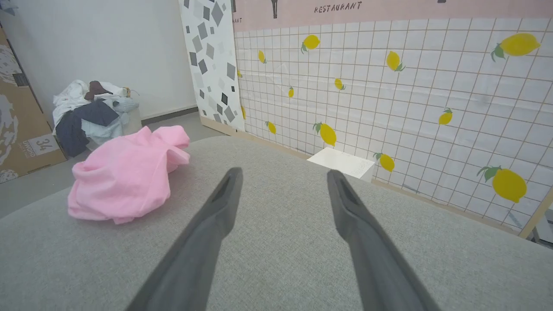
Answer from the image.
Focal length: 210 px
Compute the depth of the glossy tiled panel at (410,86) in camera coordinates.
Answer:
0.661 m, roughly.
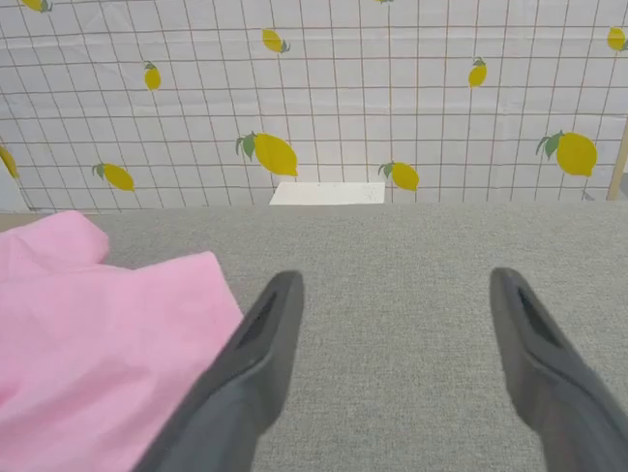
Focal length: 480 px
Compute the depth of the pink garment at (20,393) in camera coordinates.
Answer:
0.193 m, roughly.
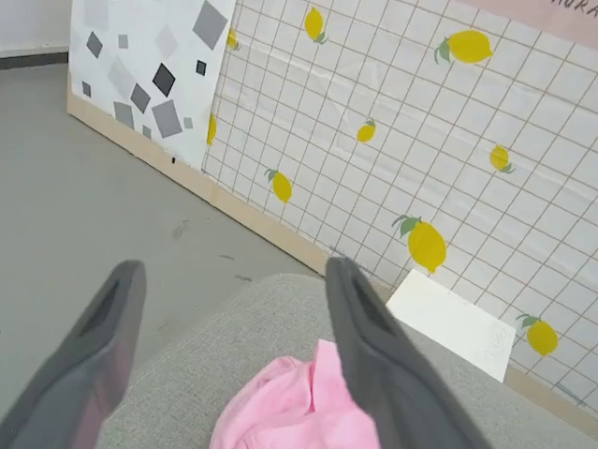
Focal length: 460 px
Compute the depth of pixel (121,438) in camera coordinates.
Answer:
0.300 m, roughly.
